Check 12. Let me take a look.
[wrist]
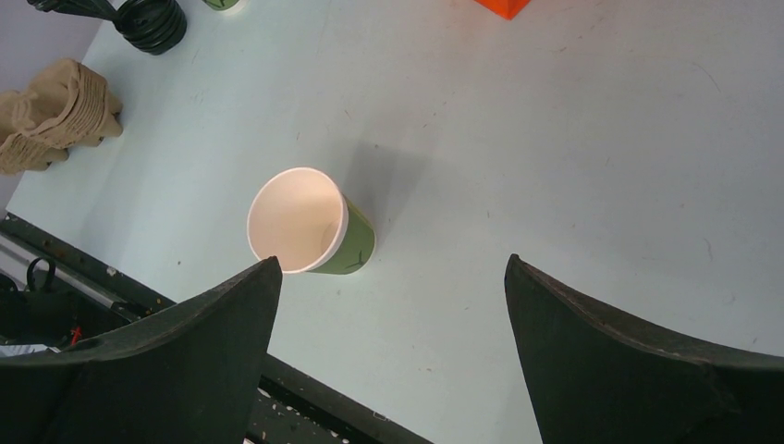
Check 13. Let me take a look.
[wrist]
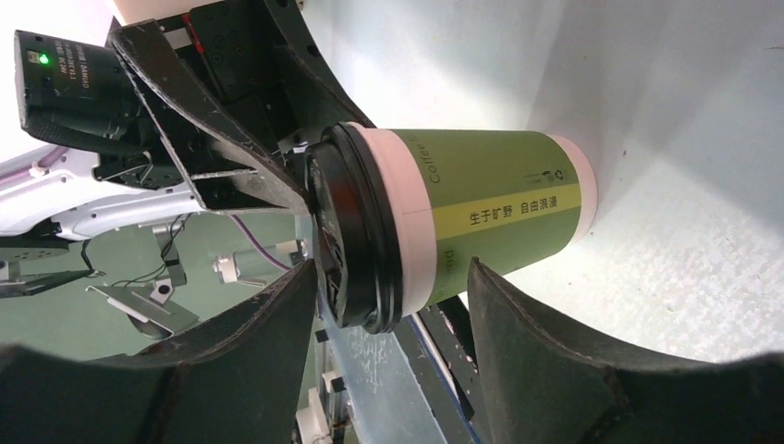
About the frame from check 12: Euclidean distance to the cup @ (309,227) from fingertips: 26.9 centimetres
